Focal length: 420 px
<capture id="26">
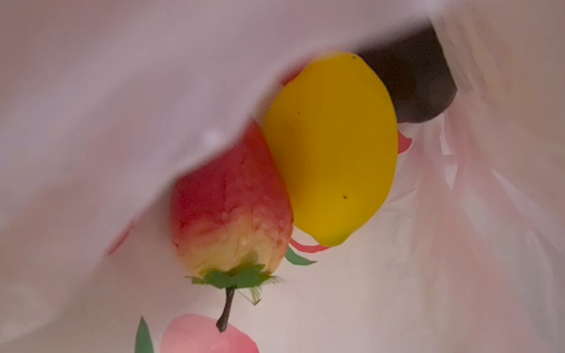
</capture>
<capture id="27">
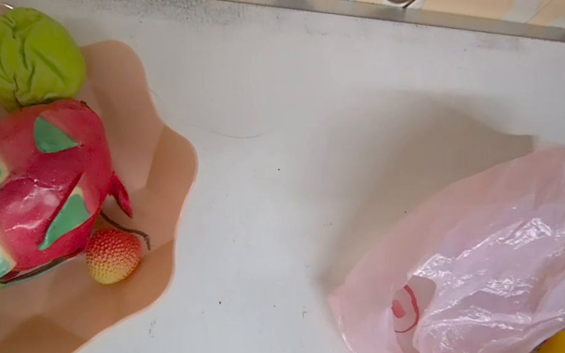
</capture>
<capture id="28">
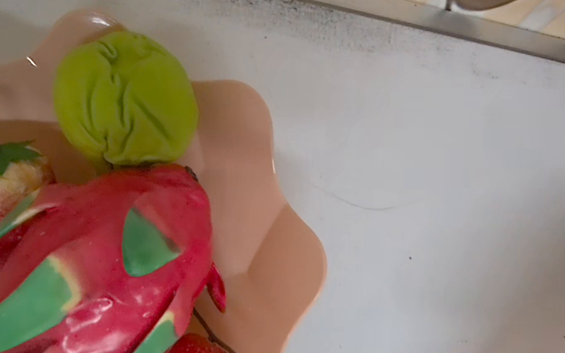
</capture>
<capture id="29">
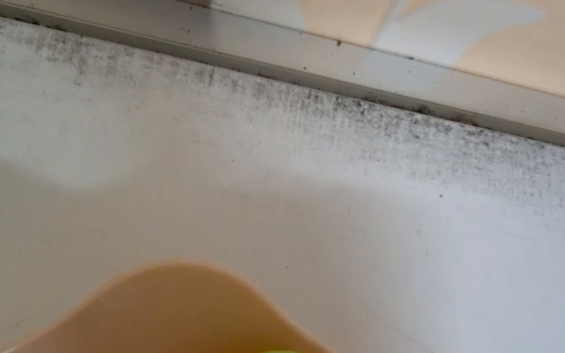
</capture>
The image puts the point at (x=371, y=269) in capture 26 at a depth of 11.9 inches.
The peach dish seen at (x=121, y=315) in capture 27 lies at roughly 10.6 inches from the camera.
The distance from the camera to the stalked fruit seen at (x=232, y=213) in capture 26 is 6.4 inches.
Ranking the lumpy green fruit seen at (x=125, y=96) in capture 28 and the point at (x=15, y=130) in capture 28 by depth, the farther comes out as the point at (x=15, y=130) in capture 28.
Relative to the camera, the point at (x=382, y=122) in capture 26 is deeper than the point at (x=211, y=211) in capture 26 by 2.1 inches.
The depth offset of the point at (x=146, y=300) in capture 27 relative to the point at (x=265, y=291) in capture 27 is -3.6 inches.
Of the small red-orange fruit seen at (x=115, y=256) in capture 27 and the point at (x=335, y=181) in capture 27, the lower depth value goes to the small red-orange fruit seen at (x=115, y=256) in capture 27.
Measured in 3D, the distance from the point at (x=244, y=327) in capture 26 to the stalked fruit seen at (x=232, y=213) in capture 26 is 3.4 inches.
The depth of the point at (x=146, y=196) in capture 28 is 7.3 inches.
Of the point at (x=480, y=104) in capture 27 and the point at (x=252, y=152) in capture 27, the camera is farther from the point at (x=480, y=104) in capture 27.
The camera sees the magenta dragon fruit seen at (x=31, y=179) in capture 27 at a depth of 9.7 inches.
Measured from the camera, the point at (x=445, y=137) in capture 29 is 7.8 inches away.
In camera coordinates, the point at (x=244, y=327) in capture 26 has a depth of 8.6 inches.
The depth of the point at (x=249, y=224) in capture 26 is 6.4 inches.
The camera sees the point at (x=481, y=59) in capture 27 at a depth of 21.9 inches.
